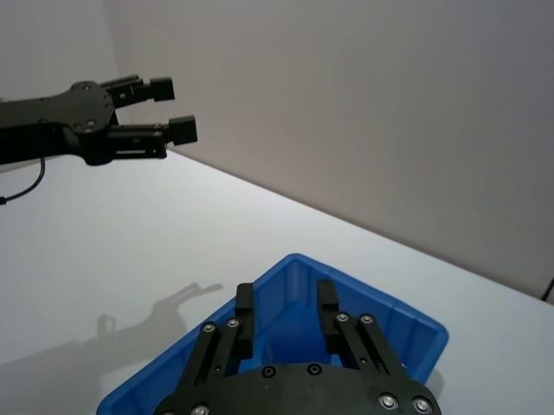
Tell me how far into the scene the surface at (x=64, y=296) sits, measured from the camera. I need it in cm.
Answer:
44.7
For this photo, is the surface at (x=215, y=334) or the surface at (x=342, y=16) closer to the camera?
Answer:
surface at (x=215, y=334)
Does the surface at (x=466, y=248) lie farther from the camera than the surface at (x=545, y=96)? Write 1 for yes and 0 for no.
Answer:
1
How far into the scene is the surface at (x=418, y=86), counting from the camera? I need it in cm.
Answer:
41.4
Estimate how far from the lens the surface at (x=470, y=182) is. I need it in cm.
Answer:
41.9
